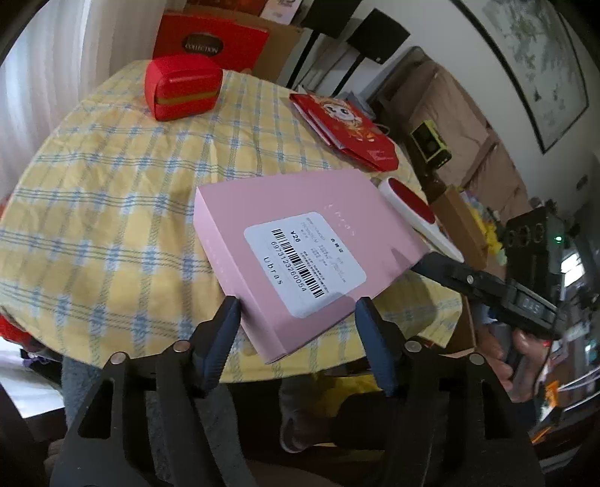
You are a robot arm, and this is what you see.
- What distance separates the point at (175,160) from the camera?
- 182 mm.
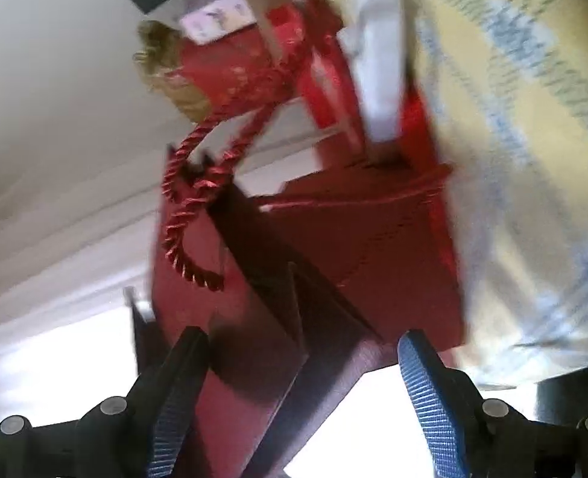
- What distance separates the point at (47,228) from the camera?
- 1072 mm.
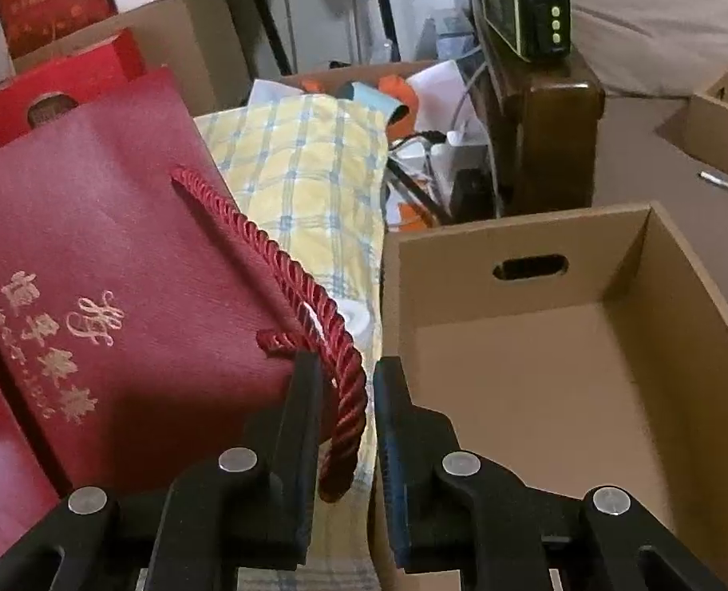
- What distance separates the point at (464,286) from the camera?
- 434 mm.
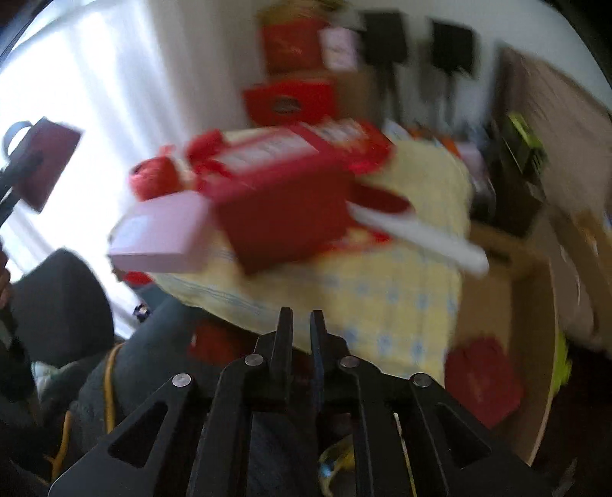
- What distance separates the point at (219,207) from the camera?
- 178 mm.
